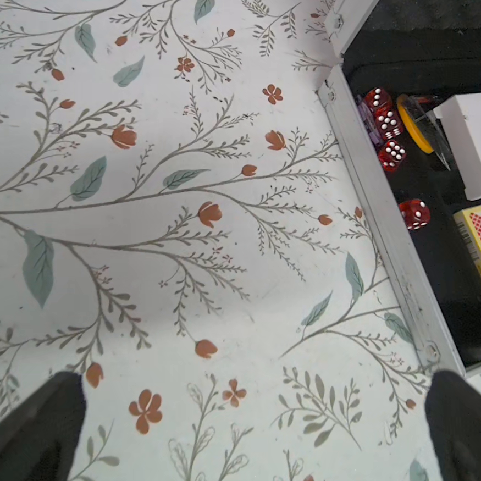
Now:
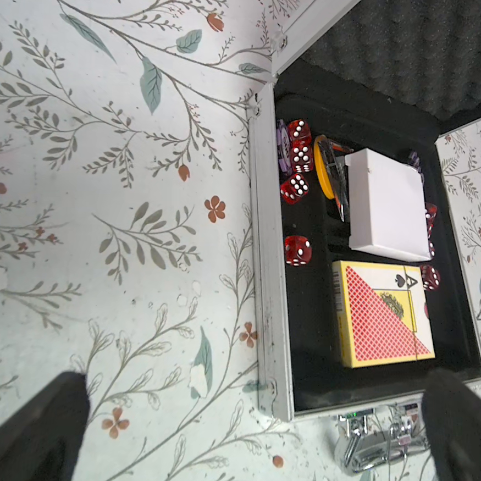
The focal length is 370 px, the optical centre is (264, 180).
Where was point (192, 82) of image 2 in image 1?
[96, 237]
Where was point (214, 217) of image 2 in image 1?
[146, 428]
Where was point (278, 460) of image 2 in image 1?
out of view
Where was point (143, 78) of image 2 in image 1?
[26, 264]
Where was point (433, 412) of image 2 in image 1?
on the gripper
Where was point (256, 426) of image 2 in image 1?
out of view
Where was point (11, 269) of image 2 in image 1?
out of view
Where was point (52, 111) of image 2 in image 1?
out of view
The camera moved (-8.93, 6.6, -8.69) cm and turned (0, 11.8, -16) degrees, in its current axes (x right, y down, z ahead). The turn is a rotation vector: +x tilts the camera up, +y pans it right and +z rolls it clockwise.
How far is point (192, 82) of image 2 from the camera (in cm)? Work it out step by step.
In image 1: (96, 237)
Lens distortion: small, but non-square pixels can throw off triangulation
Estimated depth ≈ 27.7 cm
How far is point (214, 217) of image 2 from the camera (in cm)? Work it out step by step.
In image 1: (146, 428)
Lens distortion: small, but non-square pixels can throw off triangulation
Estimated depth ≈ 25.2 cm
